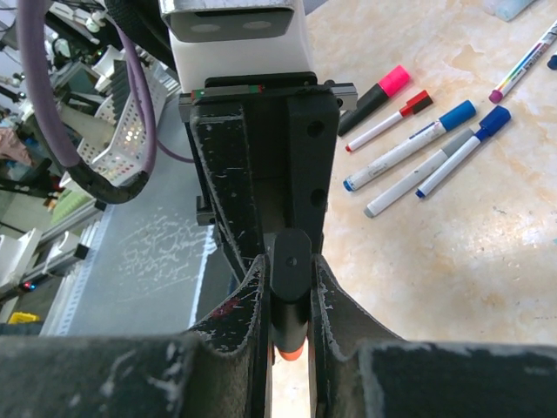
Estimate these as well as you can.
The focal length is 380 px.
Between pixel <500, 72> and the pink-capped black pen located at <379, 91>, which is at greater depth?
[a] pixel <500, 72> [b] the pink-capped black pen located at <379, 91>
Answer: b
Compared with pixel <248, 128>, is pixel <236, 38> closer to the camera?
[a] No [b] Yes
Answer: b
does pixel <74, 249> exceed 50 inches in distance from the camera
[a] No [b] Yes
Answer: a
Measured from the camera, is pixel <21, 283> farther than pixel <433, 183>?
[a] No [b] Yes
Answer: b
